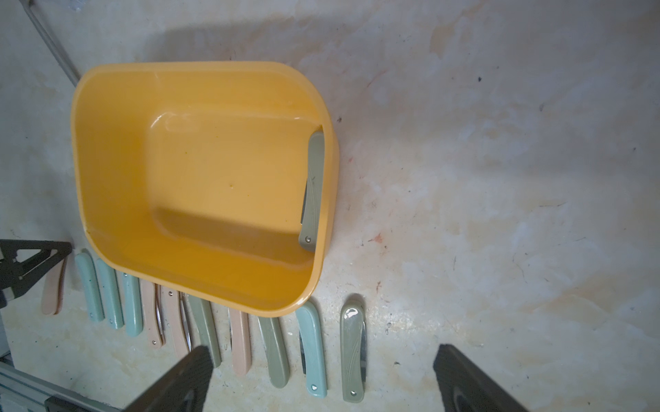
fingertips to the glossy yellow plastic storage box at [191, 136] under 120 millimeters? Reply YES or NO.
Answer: NO.
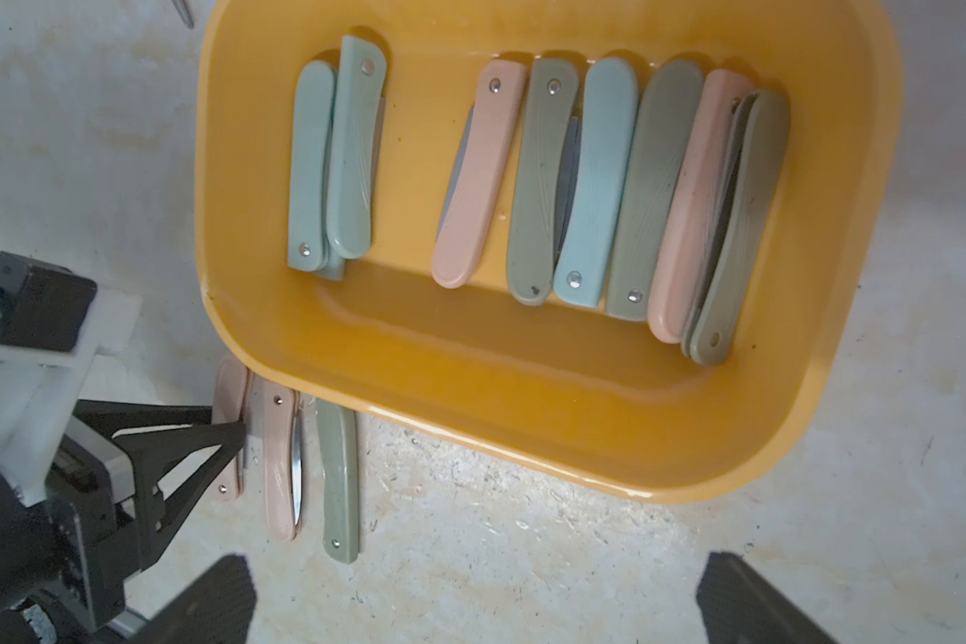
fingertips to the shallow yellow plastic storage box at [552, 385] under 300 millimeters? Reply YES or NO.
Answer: YES.
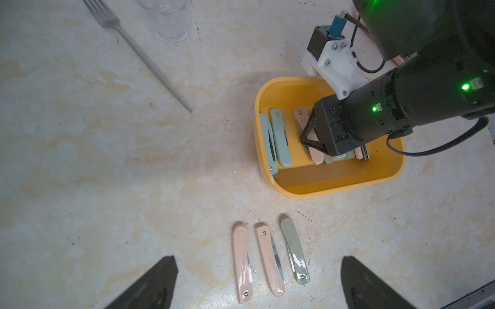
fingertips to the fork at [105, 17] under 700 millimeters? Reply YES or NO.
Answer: YES.
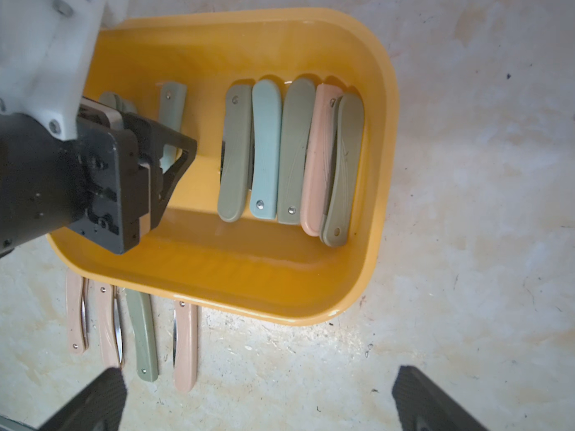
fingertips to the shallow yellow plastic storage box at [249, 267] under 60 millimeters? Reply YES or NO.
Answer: NO.
